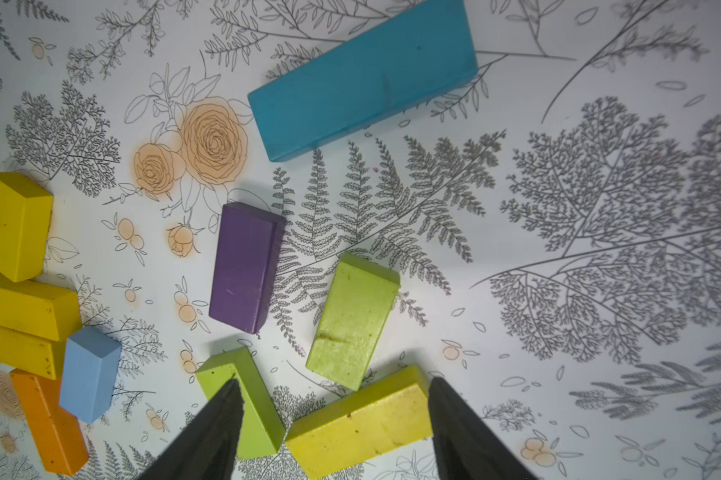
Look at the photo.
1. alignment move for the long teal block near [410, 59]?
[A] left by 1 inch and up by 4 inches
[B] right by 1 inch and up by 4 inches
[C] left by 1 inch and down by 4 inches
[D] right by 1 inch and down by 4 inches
[B]
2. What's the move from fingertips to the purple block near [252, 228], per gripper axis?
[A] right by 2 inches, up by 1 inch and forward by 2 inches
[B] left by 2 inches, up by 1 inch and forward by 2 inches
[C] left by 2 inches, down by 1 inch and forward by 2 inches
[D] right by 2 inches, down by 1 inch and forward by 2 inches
[B]
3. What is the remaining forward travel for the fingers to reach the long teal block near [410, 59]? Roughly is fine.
2 inches.
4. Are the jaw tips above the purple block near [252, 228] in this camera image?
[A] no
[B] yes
[A]
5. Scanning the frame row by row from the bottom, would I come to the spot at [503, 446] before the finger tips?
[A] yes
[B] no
[A]
